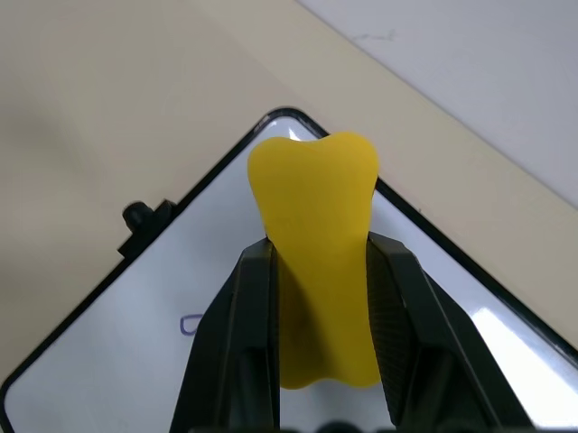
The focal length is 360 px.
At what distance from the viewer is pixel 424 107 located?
0.156 metres

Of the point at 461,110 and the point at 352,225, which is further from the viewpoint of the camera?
the point at 461,110

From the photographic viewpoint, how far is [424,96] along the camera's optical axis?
0.158 metres

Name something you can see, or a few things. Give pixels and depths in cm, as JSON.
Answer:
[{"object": "small yellow rounded eraser", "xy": [317, 252], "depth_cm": 9.2}]

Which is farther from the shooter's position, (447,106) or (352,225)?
(447,106)

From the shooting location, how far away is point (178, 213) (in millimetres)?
153

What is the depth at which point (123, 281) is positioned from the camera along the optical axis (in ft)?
0.504

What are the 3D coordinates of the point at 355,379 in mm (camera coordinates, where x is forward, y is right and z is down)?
(95, 19, 44)

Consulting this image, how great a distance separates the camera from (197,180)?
0.159m

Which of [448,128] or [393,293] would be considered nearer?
[393,293]

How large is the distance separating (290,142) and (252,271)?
0.036 meters

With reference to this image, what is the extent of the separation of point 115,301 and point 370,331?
114 millimetres

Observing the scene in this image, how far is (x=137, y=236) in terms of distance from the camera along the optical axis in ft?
0.506

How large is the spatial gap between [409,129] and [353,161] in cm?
7.7

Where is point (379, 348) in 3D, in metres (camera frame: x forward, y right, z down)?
(0.082, 0.022, 0.031)

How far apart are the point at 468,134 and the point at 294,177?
3.90 inches

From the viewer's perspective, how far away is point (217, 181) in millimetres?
150

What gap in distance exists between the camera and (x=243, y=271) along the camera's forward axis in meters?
0.078
